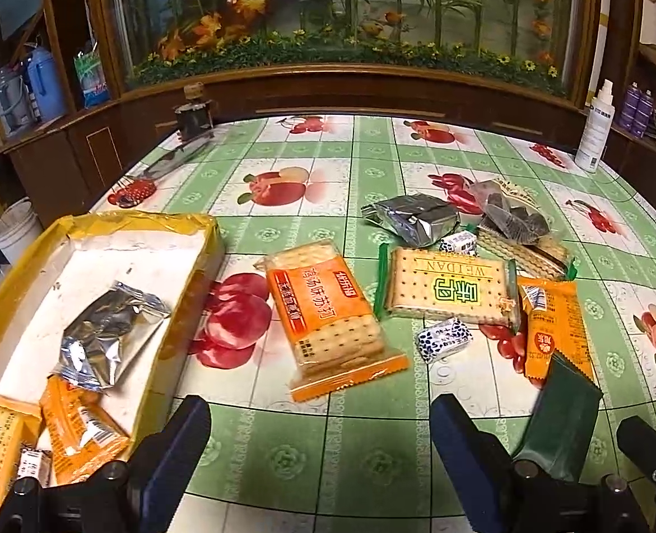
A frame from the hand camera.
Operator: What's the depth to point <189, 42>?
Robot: ~99.4 centimetres
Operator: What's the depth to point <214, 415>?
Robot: ~18.3 centimetres
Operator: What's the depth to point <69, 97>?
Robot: ~100.9 centimetres
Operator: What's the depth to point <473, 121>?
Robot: ~112.7 centimetres
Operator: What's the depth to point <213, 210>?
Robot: ~34.2 centimetres
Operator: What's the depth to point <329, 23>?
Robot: ~99.8 centimetres
